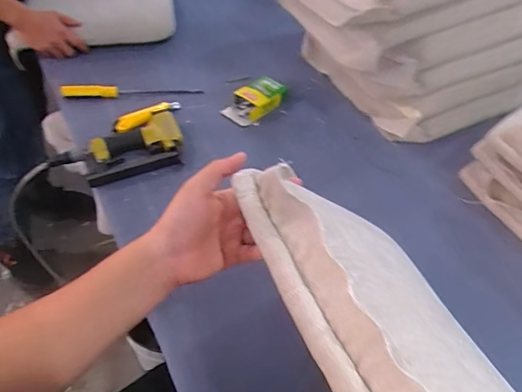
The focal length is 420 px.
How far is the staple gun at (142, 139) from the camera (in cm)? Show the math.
Endpoints: (86, 162), (182, 134)
Physical span ≈ 19.3 cm
Span in the image = √((182 − 86)² + (162 − 134)²) = 100 px
Depth = focal length × physical span ÷ span in the image = 420 × 19.3 ÷ 100 = 81.1 cm
